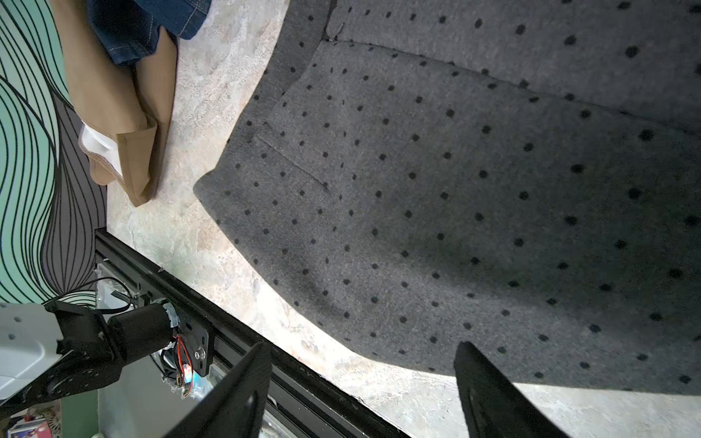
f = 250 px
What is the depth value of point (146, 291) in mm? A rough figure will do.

~392mm

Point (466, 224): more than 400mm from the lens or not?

nope

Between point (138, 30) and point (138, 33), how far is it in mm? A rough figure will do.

~3mm

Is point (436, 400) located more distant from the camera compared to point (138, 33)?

nope

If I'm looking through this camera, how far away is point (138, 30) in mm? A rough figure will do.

~306mm

